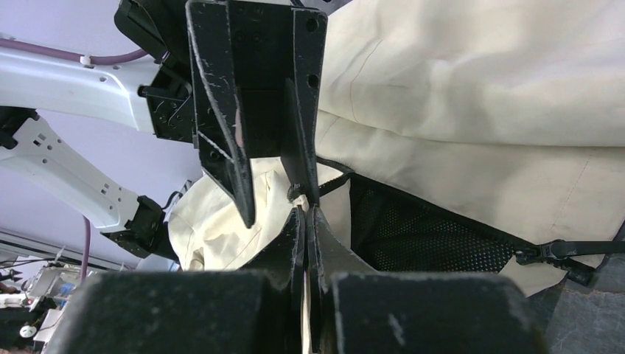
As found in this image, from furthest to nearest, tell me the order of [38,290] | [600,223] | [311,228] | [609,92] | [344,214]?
[38,290], [344,214], [600,223], [609,92], [311,228]

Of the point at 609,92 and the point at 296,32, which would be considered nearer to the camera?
the point at 609,92

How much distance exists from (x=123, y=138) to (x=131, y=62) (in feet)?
1.758

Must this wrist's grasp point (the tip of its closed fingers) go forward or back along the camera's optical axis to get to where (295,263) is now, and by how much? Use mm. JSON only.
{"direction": "back", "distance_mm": 66}

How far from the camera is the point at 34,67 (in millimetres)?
282

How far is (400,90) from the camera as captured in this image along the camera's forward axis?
0.283m

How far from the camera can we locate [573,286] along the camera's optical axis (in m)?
0.167

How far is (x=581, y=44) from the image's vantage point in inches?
7.44

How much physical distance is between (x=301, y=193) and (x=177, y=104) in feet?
0.584

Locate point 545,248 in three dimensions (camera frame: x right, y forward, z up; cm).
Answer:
(13.0, 17.5, -3.9)

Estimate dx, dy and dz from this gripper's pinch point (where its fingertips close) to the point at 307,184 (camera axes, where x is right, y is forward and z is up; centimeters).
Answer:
(0.0, 2.1, 1.4)

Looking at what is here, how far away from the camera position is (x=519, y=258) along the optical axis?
0.609 ft

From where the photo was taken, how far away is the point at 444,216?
23.6 centimetres

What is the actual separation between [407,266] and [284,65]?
168 mm

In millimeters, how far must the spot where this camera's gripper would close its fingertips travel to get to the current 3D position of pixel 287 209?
150

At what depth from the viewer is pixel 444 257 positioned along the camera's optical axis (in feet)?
0.721

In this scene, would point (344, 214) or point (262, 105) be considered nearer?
point (262, 105)

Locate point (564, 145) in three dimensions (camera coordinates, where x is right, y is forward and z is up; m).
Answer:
(0.140, 0.174, 0.018)

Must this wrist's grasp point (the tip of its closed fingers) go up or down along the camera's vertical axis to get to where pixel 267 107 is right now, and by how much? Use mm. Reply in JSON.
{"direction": "up", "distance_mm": 64}

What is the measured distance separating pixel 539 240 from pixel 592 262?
0.025 m

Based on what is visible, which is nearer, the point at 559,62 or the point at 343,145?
the point at 559,62

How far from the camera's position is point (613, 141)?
5.88 inches

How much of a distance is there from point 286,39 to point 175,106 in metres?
0.145

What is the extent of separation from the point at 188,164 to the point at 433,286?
882mm

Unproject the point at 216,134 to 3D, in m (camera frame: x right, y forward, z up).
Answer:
(-0.059, 0.198, 0.027)

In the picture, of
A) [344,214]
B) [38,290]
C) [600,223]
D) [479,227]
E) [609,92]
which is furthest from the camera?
[38,290]

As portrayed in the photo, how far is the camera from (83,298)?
0.033m
